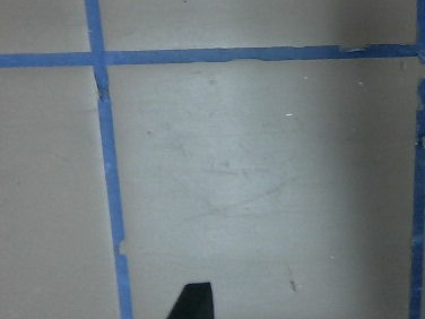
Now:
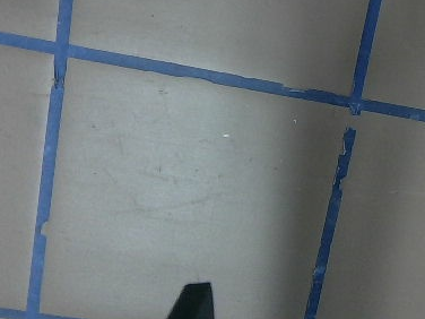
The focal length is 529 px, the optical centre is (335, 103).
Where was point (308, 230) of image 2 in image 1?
[397, 199]
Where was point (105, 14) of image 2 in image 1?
[134, 9]
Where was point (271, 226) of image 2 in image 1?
[357, 203]
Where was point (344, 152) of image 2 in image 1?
[421, 106]
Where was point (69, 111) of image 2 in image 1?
[120, 121]
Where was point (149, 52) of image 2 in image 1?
[189, 41]
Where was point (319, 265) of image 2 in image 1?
[415, 234]
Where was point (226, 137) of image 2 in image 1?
[290, 116]
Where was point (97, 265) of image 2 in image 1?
[185, 275]
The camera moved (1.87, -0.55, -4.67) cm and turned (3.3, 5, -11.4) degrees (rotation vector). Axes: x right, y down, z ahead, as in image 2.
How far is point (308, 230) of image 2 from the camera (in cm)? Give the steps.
In image 1: (397, 199)
Lens distortion: small
Corrected for the turn = (397, 199) rotated by (-3.3, -5, 11.4) degrees = (328, 236)
Disparity in x = 328 - 308 = 20 px
Pixels from centre = 328 - 335 = -7 px
Depth = (focal length * move right - pixels from centre * move ahead) / disparity = (529 * 1.87 - (-7) * (-4.67)) / 20 = (989.23 - 32.69) / 20 = 956.54 / 20 = 47.8 cm
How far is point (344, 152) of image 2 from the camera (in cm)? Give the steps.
In image 1: (421, 106)
Lens distortion: small
Corrected for the turn = (421, 106) rotated by (-3.3, -5, 11.4) degrees = (369, 148)
Disparity in x = 369 - 344 = 25 px
Pixels from centre = 369 - 335 = 34 px
Depth = (focal length * move right - pixels from centre * move ahead) / disparity = (529 * 1.87 - 34 * (-4.67)) / 25 = (989.23 - (-158.78)) / 25 = 1148.01 / 25 = 45.9 cm
